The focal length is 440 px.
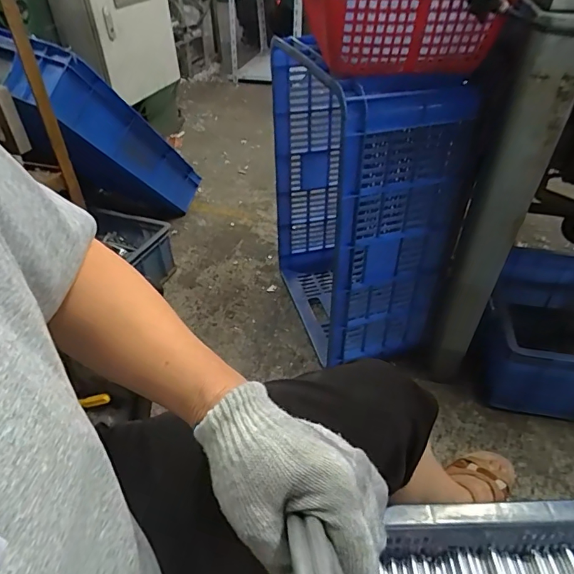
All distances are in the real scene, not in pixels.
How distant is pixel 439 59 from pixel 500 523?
0.588 metres

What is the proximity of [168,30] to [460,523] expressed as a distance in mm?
1867

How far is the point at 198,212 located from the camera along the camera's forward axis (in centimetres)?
160.5

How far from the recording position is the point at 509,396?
880 millimetres

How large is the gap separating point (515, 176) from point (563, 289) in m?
0.559

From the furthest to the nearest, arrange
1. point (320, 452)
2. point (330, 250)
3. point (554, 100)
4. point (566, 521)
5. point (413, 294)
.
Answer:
point (330, 250) → point (413, 294) → point (554, 100) → point (566, 521) → point (320, 452)

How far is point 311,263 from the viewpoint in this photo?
1.268 m

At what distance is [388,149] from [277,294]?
2.042ft

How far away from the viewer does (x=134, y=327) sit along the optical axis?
29.3 cm

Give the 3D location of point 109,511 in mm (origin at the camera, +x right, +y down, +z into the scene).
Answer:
(-95, 120, 235)

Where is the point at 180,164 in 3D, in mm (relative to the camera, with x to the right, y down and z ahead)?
(-356, -411, 1468)

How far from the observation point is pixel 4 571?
0.531 feet

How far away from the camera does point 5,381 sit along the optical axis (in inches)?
7.23

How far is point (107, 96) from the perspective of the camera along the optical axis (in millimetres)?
1067

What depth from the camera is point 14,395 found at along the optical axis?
184mm

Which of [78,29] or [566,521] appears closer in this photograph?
[566,521]

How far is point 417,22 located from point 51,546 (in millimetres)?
658

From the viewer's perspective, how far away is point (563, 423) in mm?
882

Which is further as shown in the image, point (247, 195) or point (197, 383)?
point (247, 195)

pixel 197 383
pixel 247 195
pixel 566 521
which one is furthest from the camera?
pixel 247 195

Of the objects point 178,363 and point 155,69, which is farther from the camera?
point 155,69

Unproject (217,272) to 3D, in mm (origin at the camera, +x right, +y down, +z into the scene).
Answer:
(-208, -44, 1304)

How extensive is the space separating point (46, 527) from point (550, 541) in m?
0.420
